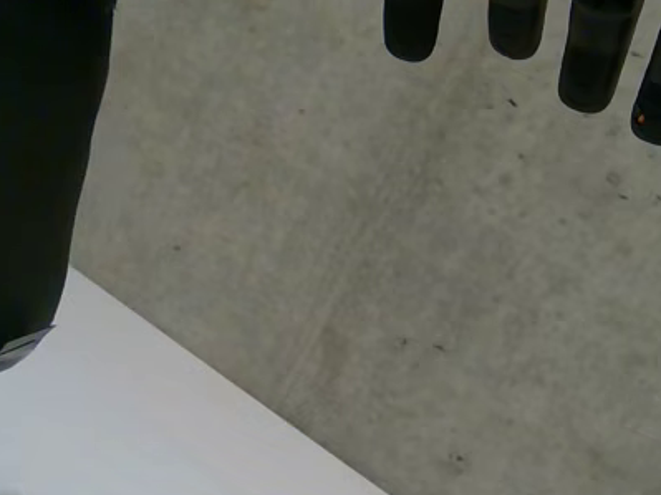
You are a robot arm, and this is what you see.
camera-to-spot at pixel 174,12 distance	33.4 in
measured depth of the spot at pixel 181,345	32.1 in
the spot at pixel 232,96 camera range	31.7 in
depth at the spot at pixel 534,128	25.8 in
